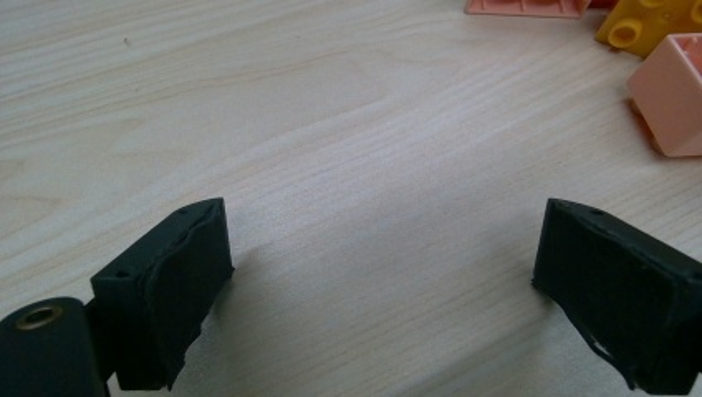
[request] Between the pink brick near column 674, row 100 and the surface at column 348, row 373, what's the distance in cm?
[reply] 12.3 cm
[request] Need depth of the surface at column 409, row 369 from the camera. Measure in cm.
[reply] 9.0 cm
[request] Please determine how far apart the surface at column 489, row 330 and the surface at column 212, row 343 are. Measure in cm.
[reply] 7.2 cm
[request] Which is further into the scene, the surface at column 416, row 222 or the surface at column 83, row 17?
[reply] the surface at column 83, row 17
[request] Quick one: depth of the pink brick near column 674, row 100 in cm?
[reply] 10.7 cm
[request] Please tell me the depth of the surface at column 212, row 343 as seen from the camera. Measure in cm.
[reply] 9.4 cm
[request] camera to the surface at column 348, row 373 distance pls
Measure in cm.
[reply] 9.0 cm
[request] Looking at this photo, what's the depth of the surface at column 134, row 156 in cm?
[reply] 12.2 cm
